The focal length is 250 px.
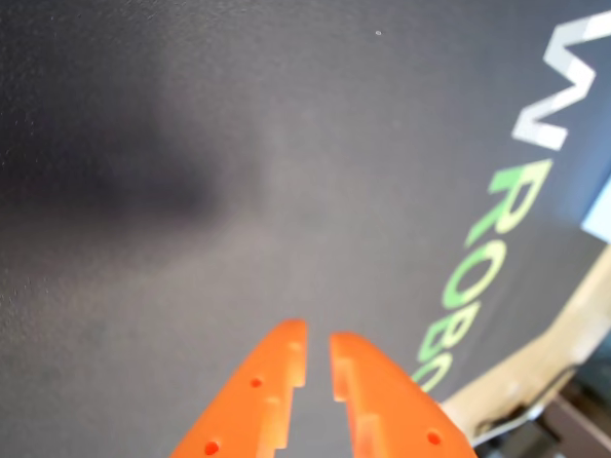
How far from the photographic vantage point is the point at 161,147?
0.105 metres

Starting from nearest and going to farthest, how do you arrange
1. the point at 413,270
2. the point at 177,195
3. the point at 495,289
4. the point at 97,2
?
1. the point at 97,2
2. the point at 177,195
3. the point at 413,270
4. the point at 495,289

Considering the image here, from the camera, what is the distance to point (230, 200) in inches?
5.08

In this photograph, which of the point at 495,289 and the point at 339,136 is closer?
the point at 339,136

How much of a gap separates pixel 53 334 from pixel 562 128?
436mm

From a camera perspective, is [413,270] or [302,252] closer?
[302,252]

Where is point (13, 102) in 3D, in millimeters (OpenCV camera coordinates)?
(-97, -42, 79)

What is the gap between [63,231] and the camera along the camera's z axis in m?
0.100

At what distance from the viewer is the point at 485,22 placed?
161 millimetres

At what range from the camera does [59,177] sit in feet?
0.304

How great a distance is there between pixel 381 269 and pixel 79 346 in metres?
0.201

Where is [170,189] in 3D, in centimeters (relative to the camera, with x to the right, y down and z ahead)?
(-6.2, -1.8, 11.4)

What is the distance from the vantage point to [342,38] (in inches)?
4.84

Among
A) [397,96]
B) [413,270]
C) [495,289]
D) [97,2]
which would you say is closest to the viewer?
[97,2]

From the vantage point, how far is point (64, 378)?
0.125 m

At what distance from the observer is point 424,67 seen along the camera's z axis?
0.502ft

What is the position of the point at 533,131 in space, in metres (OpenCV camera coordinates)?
(0.211, -0.090, 0.238)

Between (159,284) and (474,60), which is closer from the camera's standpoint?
(159,284)

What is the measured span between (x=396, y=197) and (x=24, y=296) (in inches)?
8.35

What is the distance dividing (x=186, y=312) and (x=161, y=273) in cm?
3.0

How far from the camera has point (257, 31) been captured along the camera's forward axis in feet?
0.344

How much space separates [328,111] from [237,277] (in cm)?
10.7

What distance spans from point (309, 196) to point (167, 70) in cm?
9.0
